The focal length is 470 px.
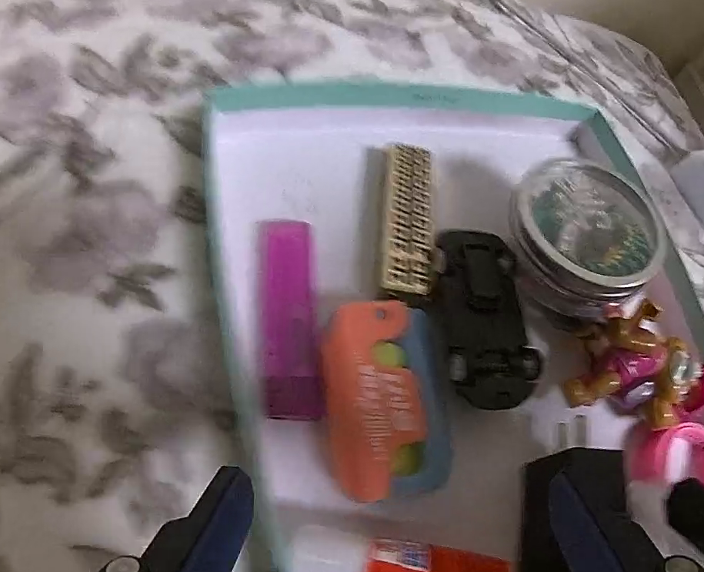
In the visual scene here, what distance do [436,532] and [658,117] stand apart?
1.288 ft

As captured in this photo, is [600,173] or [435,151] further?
[435,151]

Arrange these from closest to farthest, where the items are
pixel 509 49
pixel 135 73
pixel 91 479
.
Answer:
pixel 91 479
pixel 135 73
pixel 509 49

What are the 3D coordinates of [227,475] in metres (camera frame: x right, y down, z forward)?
(-0.030, 0.044, 0.103)

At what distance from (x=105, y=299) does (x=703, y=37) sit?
2.136ft

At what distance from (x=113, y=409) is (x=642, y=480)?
0.741ft

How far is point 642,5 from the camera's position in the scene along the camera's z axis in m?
0.381

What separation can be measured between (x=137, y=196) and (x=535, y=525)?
0.702 ft

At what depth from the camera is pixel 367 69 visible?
0.264m

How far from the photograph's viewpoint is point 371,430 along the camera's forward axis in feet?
0.480

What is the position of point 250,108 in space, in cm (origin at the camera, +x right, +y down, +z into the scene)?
(-4.8, -8.3, 20.7)

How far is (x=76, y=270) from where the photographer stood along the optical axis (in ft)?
0.576

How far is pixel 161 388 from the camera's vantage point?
0.162 meters

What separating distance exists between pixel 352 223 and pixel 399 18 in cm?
19.5

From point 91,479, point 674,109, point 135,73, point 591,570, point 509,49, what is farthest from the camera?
point 674,109

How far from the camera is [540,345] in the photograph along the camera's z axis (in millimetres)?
199

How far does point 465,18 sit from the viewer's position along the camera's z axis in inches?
12.73

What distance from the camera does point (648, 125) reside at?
12.76 inches

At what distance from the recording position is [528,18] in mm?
352

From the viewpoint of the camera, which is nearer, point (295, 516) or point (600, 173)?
point (295, 516)

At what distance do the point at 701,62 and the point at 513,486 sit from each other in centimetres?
57.1

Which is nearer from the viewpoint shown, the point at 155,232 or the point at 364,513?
the point at 364,513

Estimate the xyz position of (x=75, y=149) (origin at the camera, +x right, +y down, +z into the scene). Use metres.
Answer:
(-0.138, -0.072, 0.202)
